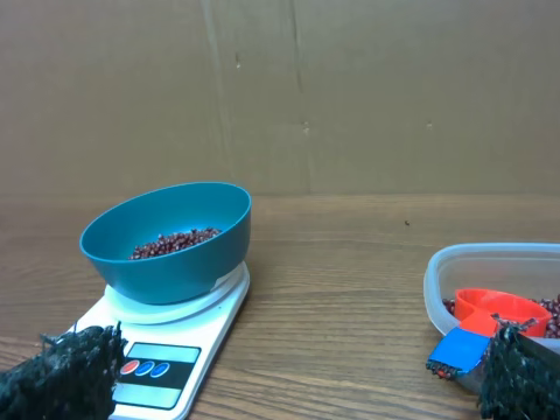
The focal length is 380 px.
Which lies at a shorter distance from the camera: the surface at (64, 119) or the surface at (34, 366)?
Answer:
the surface at (34, 366)
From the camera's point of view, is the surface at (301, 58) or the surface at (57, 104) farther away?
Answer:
the surface at (57, 104)
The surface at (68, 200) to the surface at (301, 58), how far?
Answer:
roughly 55.4 cm
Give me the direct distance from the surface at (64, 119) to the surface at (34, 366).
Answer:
roughly 78.2 cm
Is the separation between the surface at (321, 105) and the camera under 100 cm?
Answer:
yep
